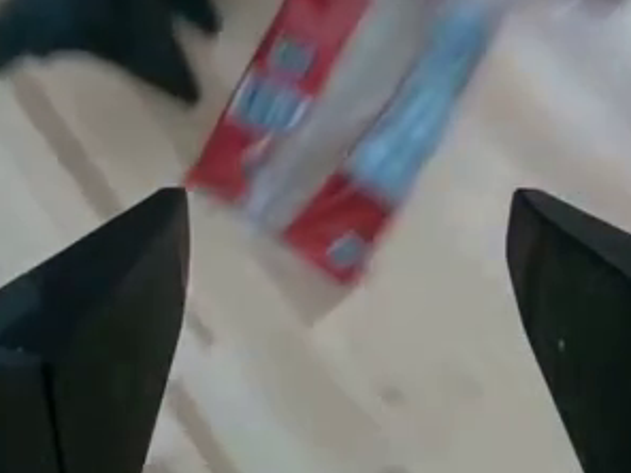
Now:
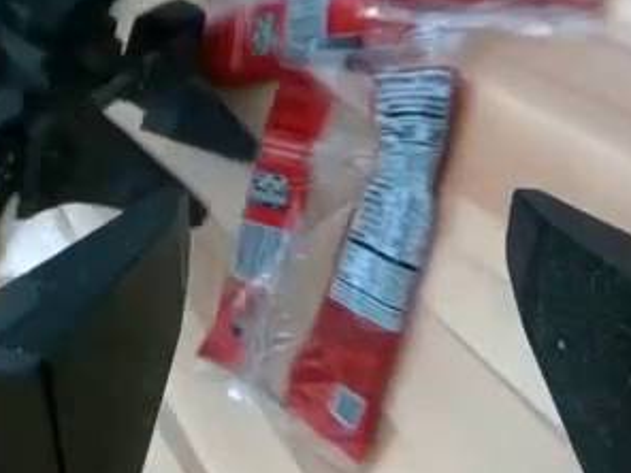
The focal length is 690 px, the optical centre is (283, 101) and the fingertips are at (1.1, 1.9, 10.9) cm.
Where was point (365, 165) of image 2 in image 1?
[401, 64]
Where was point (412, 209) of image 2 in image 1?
[436, 115]
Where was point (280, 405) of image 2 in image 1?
[274, 242]
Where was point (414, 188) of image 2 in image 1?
[437, 96]
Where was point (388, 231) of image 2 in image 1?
[407, 126]
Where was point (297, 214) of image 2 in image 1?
[319, 84]
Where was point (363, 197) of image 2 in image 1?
[392, 92]
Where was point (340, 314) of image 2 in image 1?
[349, 181]
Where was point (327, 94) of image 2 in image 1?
out of view
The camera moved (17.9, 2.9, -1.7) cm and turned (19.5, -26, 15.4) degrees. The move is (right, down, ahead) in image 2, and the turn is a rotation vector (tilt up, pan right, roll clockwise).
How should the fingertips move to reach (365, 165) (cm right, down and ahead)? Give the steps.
Match in image 1: (401, 64)
Lens distortion: small
Corrected for the turn = (401, 64) rotated by (-19.5, 26, -15.4) degrees = (807, 235)
Parallax in x = 807 - 365 = 442 px
Pixels from centre = 807 - 283 = 524 px
Depth = (focal length * move right - pixels from centre * move ahead) / parallax = (690 * 17.9 - 524 * (-1.7)) / 442 = (12351 - (-890.8)) / 442 = 13241.8 / 442 = 30.0 cm
Right of the camera = (x - centre x) * depth / focal length = (365 - 283) * 30.0 / 690 = 3.6 cm
Down from the camera = (y - centre y) * depth / focal length = (165 - 101) * 30.0 / 690 = 2.8 cm
From the fingertips = (right, down, depth) - fingertips = (3.6, 2.8, 30.0) - (1.1, 1.9, 10.9) = (2.5, 0.9, 19.1) cm
Between the fingers? no
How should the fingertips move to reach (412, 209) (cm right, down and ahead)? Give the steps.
Match in image 1: (436, 115)
Lens distortion: small
Corrected for the turn = (436, 115) rotated by (-19.5, 26, -15.4) degrees = (892, 289)
Parallax in x = 892 - 412 = 480 px
Pixels from centre = 892 - 283 = 609 px
Depth = (focal length * move right - pixels from centre * move ahead) / parallax = (690 * 17.9 - 609 * (-1.7)) / 480 = (12351 - (-1035.3)) / 480 = 13386.3 / 480 = 27.9 cm
Right of the camera = (x - centre x) * depth / focal length = (412 - 283) * 27.9 / 690 = 5.2 cm
Down from the camera = (y - centre y) * depth / focal length = (209 - 101) * 27.9 / 690 = 4.4 cm
From the fingertips = (right, down, depth) - fingertips = (5.2, 4.4, 27.9) - (1.1, 1.9, 10.9) = (4.1, 2.5, 17.0) cm
Between the fingers? no
